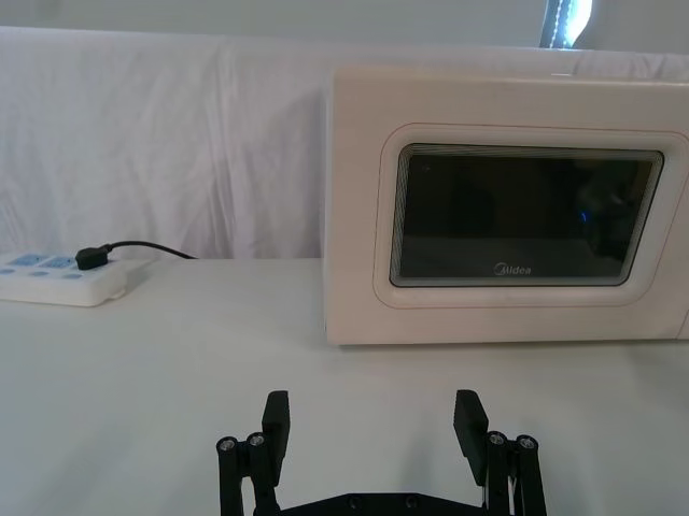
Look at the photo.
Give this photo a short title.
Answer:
Kitchen appliance on a white table
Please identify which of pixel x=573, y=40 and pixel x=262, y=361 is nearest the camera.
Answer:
In the comparison between pixel x=573, y=40 and pixel x=262, y=361, the closer to the camera is pixel x=262, y=361.
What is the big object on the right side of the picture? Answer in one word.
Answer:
Microwave
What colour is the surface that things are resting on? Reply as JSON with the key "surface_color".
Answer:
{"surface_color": "white"}
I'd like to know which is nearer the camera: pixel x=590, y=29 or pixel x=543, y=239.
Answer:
In this photo, of pixel x=590, y=29 and pixel x=543, y=239, the one closer to the camera is pixel x=543, y=239.
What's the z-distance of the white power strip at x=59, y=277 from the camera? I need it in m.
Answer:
From the lens, the white power strip at x=59, y=277 is about 0.473m away.
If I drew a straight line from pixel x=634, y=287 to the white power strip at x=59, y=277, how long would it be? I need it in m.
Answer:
Measured in 3D, the distance from pixel x=634, y=287 to the white power strip at x=59, y=277 is 0.598m.
